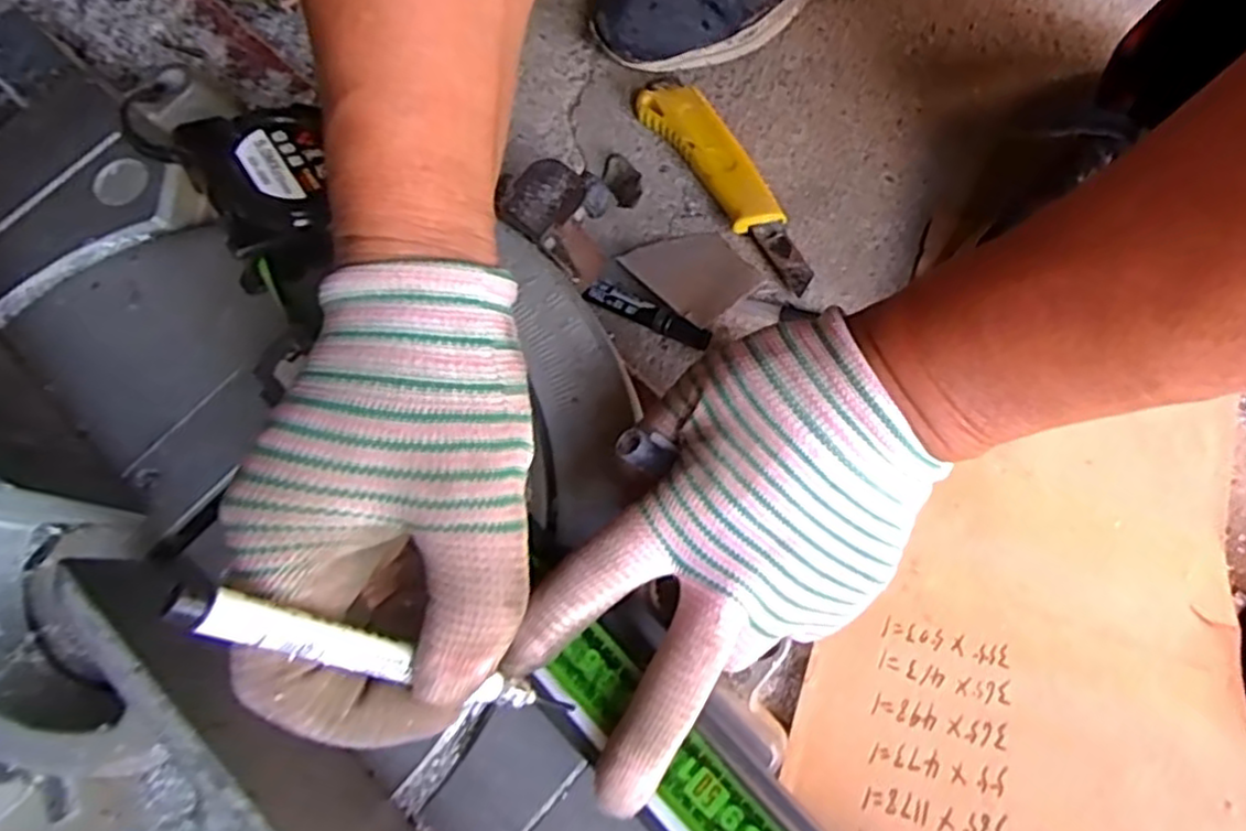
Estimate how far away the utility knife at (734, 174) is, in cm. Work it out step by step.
Edges: (649, 83), (814, 275)
True span parallel to the image plane ≈ 15.8 cm
Apparent span = √((814 - 649)² + (275 - 83)²) = 253 px
Focal length ≈ 760 px
Depth = focal length × true span / apparent span = 760 × 15.8 / 253 = 47.5 cm
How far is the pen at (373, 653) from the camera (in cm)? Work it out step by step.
Edges: (168, 599), (540, 700)
True span parallel to the image plane ≈ 11.1 cm
Apparent span = √((540 - 168)² + (700 - 599)²) = 385 px
Depth = focal length × true span / apparent span = 760 × 11.1 / 385 = 21.9 cm
